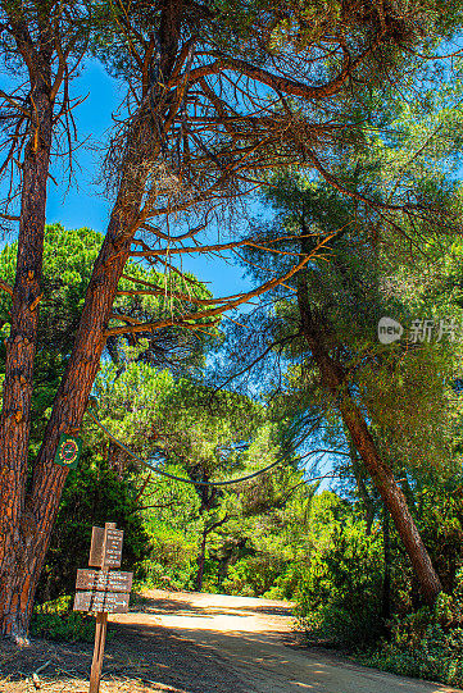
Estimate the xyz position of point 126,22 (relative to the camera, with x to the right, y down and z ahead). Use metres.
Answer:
(-0.99, -3.05, 5.75)

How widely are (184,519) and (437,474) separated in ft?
29.1

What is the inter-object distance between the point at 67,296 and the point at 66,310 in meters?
0.27

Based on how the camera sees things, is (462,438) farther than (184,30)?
Yes

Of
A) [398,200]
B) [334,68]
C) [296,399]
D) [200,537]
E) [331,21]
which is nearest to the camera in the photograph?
[331,21]

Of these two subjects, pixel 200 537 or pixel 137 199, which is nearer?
pixel 137 199

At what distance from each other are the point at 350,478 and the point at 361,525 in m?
1.20

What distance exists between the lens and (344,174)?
26.8 ft

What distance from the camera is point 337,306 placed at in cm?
843

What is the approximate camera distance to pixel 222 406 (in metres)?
9.58

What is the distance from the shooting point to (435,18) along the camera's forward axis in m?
5.45

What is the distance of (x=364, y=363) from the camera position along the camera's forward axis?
829 cm

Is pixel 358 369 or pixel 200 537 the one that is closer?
pixel 358 369

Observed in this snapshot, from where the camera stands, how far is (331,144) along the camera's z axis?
7.01 metres

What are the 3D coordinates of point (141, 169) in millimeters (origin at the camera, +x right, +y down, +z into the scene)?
(-868, -1716, 5948)

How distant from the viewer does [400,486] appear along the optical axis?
33.6 ft

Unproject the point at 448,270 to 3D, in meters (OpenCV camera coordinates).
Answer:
(3.26, -1.14, 9.23)

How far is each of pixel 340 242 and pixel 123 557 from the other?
17.2ft

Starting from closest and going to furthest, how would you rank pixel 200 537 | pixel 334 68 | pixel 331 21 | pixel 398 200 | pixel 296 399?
1. pixel 331 21
2. pixel 334 68
3. pixel 398 200
4. pixel 296 399
5. pixel 200 537

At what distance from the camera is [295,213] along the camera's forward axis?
896 centimetres

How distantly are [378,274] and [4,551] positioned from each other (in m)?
5.64

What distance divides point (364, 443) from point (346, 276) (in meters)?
2.38

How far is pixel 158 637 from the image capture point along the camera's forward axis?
313 inches
